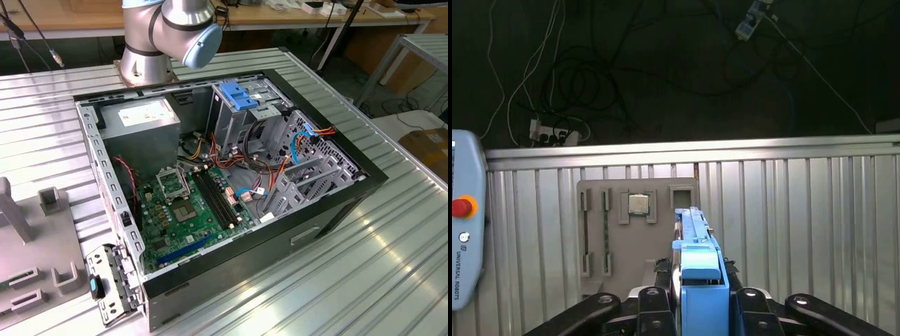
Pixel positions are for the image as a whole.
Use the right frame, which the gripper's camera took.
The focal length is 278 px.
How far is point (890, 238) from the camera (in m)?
0.497
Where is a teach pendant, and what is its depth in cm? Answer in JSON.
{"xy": [462, 231], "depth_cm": 44.3}
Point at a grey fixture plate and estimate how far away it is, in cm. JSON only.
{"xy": [595, 210], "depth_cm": 47.3}
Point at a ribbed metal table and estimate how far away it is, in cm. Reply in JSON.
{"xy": [788, 210], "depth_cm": 49.1}
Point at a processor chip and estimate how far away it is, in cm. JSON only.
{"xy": [637, 203], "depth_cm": 46.4}
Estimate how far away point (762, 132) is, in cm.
131.4
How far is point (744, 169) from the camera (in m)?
0.487
